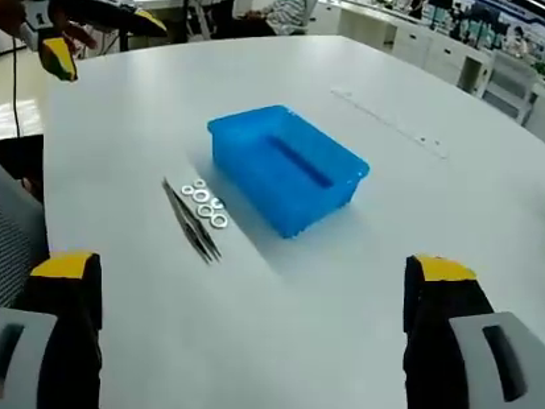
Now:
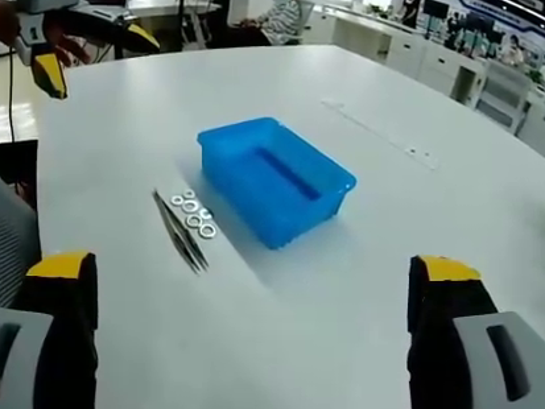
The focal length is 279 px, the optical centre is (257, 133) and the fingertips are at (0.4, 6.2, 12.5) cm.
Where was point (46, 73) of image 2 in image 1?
[55, 55]
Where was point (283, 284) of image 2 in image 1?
[295, 273]
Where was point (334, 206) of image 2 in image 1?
[347, 194]
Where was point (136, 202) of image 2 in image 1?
[145, 193]
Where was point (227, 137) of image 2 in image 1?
[238, 125]
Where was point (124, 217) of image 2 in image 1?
[133, 208]
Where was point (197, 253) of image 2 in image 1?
[209, 243]
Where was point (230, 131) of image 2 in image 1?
[240, 119]
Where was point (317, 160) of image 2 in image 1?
[329, 147]
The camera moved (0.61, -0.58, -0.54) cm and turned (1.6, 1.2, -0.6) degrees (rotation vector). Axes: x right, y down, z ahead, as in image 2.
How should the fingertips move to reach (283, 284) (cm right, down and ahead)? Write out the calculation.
In image 1: (295, 273)
Lens distortion: too large to triangulate
Estimated depth ≈ 23.5 cm
Right of the camera ≈ 2.4 cm
Down from the camera ≈ 14.2 cm
Offset = (right, down, depth) − fingertips = (2.4, 14.2, 23.5) − (0.4, 6.2, 12.5) = (2.0, 8.0, 11.0) cm
Would the fingertips close on that exact spot? no
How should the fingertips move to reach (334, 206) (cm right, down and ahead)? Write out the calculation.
In image 1: (347, 194)
Lens distortion: small
With the camera's turn undone = (347, 194) rotated by (-1.6, -1.2, 0.6) degrees = (340, 203)
Shift in x = 340 − 334 = 6 px, too small to triangulate
Estimated depth ≈ 29.6 cm
Right of the camera ≈ 8.6 cm
Down from the camera ≈ 8.1 cm
Offset = (right, down, depth) − fingertips = (8.6, 8.1, 29.6) − (0.4, 6.2, 12.5) = (8.2, 1.9, 17.1) cm
Would the fingertips close on that exact spot? no
